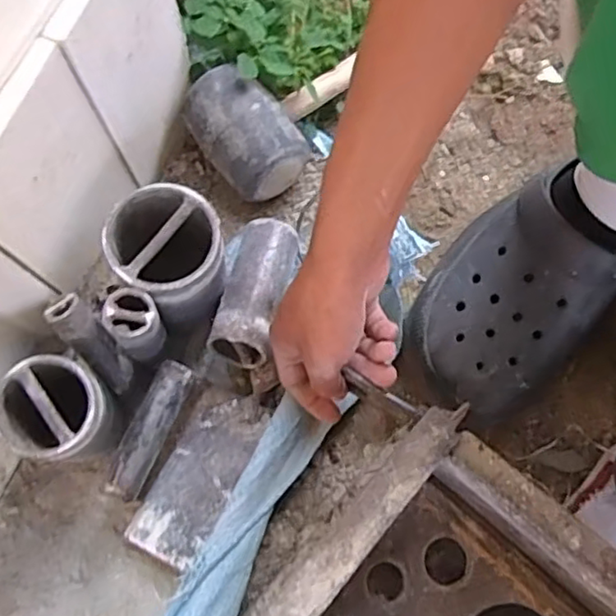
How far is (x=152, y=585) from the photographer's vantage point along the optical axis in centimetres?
44.9

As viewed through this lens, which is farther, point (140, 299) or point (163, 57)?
point (163, 57)

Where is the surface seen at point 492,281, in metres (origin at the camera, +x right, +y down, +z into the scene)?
(0.135, -0.020, 0.463)

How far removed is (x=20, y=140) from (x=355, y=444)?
12.42 inches

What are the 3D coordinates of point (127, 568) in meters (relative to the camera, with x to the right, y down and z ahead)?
(-0.128, 0.185, 0.449)

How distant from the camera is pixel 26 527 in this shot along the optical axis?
44.9 centimetres

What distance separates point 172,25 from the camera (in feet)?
1.445

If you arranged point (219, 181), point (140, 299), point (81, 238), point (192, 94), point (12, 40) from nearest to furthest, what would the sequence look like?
point (12, 40) → point (140, 299) → point (81, 238) → point (192, 94) → point (219, 181)

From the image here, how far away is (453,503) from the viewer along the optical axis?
447 mm

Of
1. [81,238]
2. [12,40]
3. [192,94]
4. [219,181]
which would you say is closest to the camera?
[12,40]

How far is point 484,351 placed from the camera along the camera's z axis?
0.450m

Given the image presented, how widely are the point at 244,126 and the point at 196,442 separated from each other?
9.33 inches

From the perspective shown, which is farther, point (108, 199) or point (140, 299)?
point (108, 199)

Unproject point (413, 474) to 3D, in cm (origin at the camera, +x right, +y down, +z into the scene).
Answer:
(6.2, 9.7, 36.9)

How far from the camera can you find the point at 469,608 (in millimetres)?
439

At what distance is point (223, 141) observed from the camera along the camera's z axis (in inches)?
18.68

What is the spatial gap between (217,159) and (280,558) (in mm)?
302

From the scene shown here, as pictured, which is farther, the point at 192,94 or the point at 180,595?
the point at 192,94

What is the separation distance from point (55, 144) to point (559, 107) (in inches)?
17.37

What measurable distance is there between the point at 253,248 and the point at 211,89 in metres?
0.124

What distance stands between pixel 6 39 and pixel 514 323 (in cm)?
35.8

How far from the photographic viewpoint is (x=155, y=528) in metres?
0.442

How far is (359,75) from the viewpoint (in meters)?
0.323
